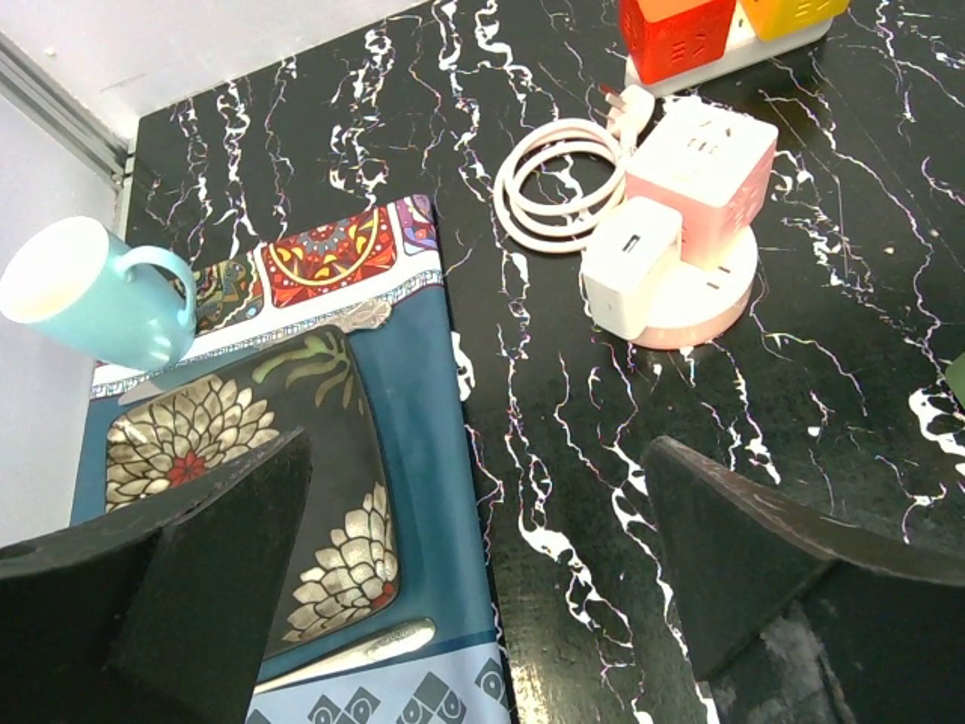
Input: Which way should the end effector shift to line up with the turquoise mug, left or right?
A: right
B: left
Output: B
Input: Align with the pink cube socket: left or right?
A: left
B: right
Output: B
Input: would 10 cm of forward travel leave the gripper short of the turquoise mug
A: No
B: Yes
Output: B
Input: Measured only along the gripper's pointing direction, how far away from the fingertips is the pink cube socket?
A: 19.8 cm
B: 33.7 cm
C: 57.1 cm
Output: A
